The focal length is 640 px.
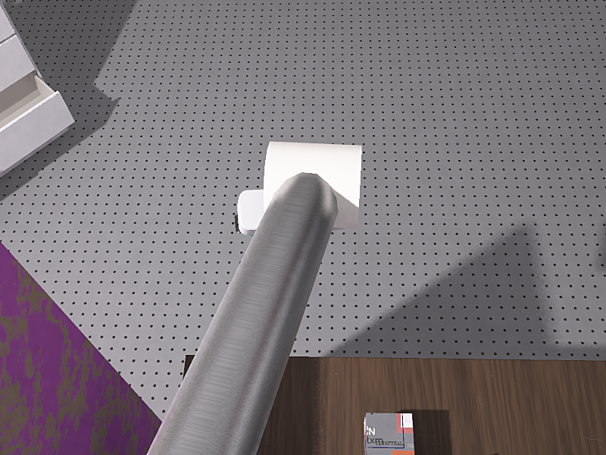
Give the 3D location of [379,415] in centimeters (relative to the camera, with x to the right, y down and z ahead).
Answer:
(11.4, 28.0, 95.7)

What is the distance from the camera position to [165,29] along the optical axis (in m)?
2.715

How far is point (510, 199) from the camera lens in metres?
2.223

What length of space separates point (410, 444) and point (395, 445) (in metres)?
0.022

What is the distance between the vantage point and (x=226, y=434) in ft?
1.228

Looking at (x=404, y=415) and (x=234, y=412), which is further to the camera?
(x=404, y=415)

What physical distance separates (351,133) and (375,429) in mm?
1586

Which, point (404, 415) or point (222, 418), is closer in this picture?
point (222, 418)

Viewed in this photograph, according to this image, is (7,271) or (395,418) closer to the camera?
(7,271)

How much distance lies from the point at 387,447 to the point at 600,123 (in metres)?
1.876

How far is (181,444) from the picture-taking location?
363 mm

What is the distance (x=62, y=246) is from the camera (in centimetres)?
219.2

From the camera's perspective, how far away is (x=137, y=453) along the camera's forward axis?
1346 millimetres

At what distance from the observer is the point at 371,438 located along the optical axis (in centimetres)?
94.1

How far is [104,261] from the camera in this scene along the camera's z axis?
2.156m

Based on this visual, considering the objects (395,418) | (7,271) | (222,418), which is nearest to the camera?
(222,418)

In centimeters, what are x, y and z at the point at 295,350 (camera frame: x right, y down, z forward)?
(-2.4, 37.8, 197.2)

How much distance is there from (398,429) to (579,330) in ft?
4.088

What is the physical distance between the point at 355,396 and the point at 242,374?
67.7 centimetres

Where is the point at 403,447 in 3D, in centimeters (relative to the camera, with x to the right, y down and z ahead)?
(14.6, 31.9, 93.3)

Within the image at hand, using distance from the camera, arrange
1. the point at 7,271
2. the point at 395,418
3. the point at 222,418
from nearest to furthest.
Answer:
the point at 222,418
the point at 7,271
the point at 395,418

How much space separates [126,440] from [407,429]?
615mm

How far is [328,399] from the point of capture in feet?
3.428
